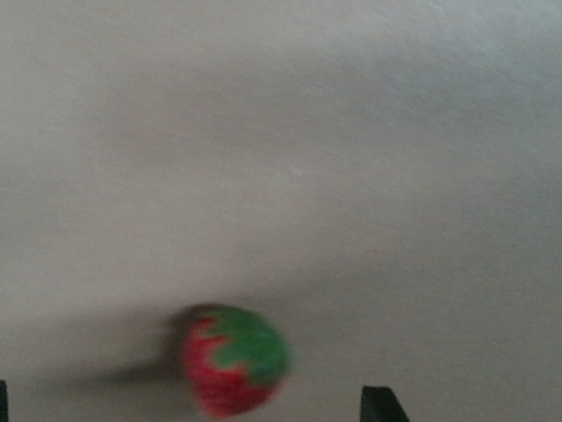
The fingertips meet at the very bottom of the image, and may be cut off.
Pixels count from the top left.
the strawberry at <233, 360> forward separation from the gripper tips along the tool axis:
0.9 cm
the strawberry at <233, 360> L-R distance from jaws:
Right: 1.4 cm
